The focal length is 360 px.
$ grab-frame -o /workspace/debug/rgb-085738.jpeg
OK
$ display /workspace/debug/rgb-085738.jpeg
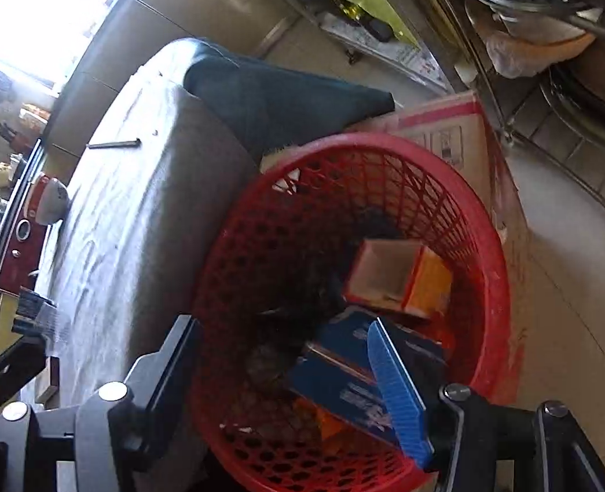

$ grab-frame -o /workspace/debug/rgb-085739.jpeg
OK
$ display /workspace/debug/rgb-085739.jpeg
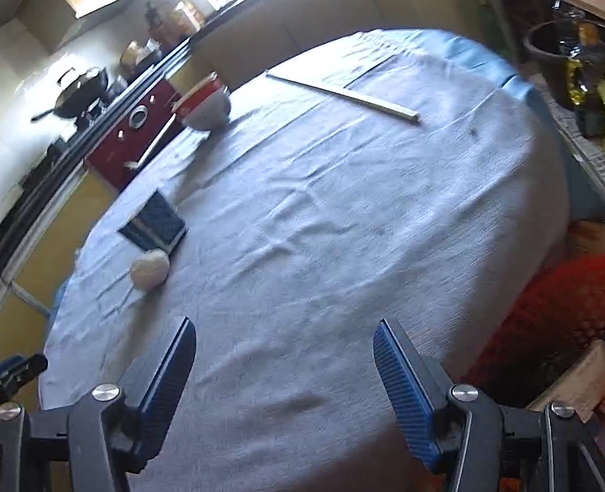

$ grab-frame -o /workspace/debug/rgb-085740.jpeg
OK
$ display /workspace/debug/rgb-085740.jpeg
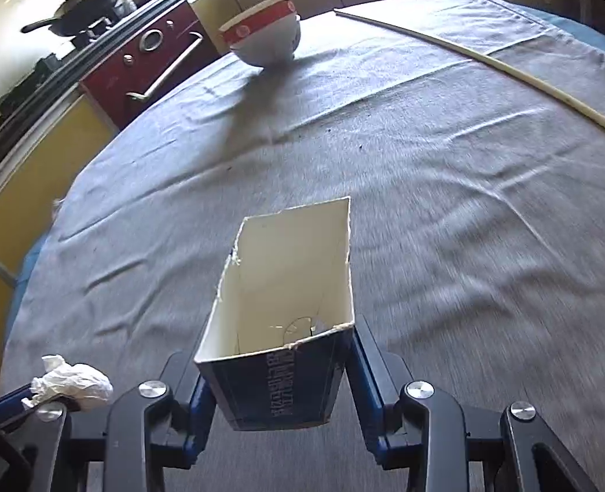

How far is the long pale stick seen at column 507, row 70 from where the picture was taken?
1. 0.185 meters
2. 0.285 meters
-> 2
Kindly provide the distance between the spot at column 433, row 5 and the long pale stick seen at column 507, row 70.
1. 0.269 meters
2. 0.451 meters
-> 1
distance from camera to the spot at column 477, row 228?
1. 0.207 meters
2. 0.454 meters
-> 1
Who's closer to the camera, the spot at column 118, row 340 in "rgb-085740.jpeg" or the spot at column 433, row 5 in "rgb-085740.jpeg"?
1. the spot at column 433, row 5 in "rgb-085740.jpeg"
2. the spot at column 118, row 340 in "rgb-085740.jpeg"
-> 2
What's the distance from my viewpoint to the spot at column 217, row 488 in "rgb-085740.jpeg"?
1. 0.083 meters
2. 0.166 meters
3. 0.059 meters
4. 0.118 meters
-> 2
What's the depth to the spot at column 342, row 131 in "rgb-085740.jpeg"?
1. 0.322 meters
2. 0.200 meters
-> 1
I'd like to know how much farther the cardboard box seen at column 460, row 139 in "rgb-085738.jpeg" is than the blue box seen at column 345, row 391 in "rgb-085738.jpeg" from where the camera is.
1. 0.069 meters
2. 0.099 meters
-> 2
